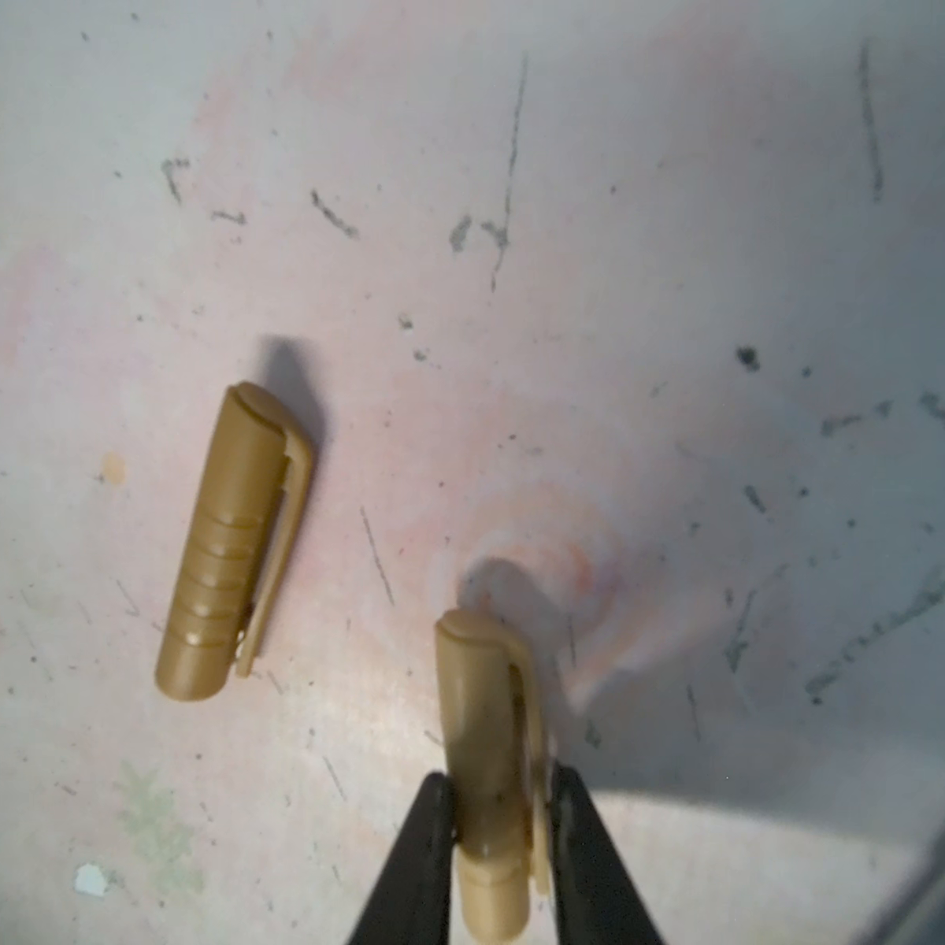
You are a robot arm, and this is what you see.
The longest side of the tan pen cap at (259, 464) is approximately 0.057 metres.
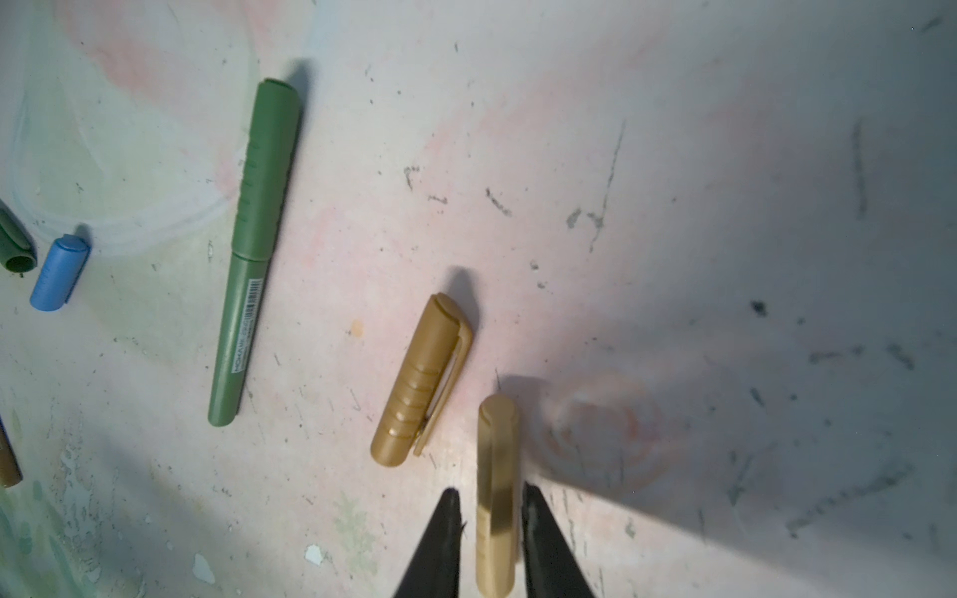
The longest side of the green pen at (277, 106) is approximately 0.137 metres.
